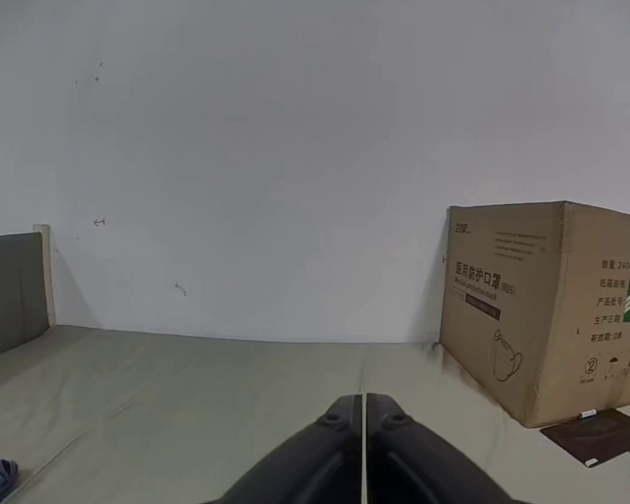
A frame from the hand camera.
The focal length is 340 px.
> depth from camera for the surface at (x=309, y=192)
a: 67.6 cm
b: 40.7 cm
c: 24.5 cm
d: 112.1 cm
d
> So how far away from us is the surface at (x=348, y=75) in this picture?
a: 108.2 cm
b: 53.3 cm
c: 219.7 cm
a
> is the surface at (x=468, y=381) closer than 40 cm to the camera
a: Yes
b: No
b
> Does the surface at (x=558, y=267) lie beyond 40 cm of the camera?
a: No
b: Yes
b
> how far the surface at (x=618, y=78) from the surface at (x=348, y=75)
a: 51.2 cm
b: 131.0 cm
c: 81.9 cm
b
